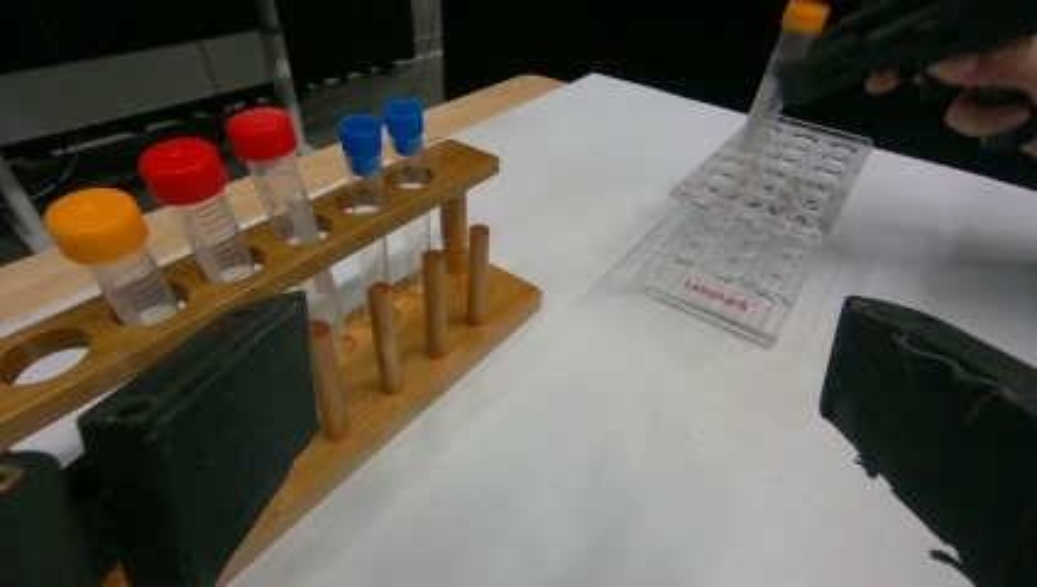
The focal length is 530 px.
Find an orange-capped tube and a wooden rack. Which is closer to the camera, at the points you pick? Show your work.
Orange-capped tube: at (96, 226), depth ≈ 13.9 cm
Wooden rack: at (123, 348), depth ≈ 16.0 cm
Depths: 13.9 < 16.0
Closer to the camera: orange-capped tube
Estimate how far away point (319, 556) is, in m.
0.20
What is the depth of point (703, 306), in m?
0.31
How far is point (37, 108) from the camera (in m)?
1.29
